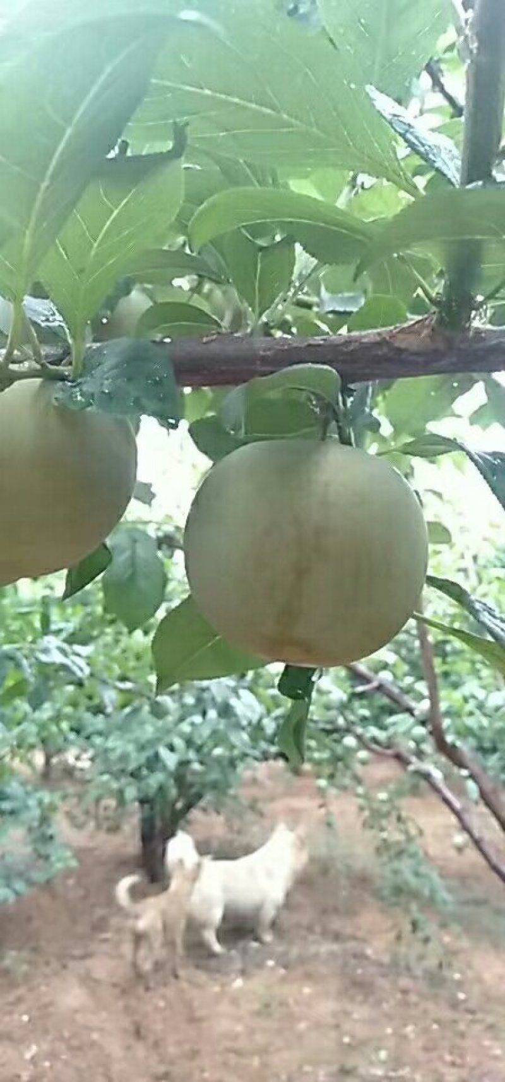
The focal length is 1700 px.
Tell me if the large pear on branch at (x=305, y=552) would slide into a 5 centimetres opening without touching the sides. Write 1 for yes and 0 for no.
=> 0
Tell me the distance from the viewpoint to the shaded leaf at (x=113, y=230). Measure in cm. Number only.
=> 44.4
